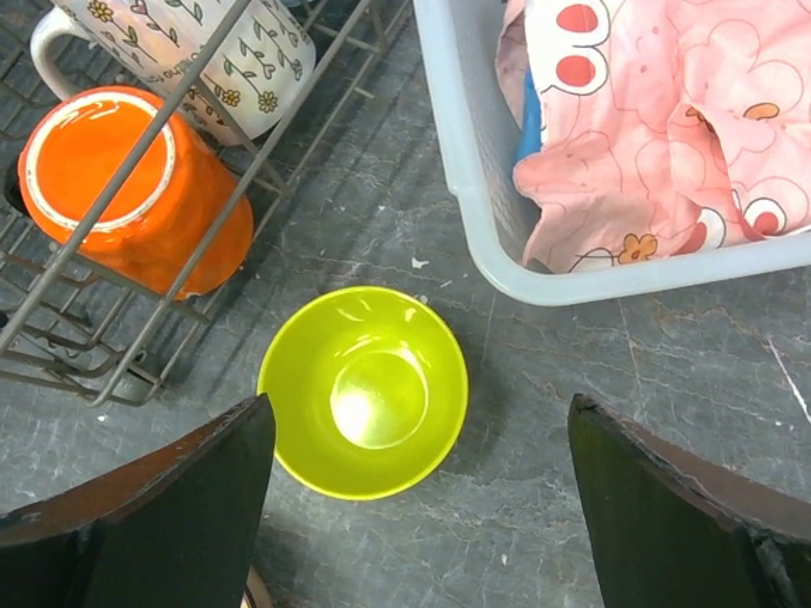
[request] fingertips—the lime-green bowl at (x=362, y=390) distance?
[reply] 0.218 meters
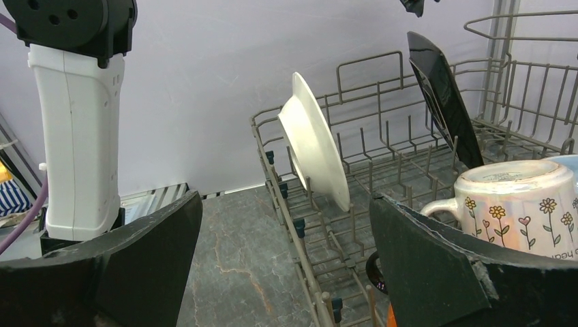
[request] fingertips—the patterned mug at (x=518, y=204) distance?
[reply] 0.199 meters
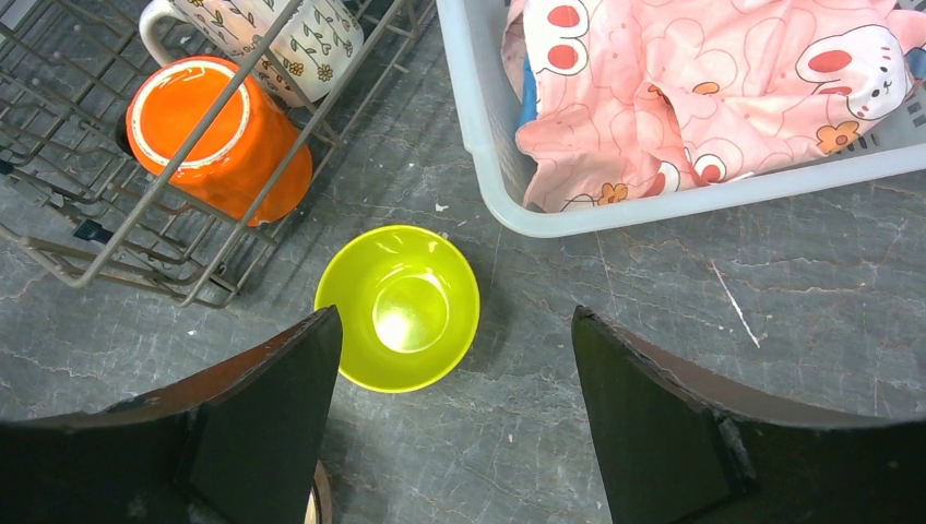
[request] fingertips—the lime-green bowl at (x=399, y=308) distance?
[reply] 0.215 meters
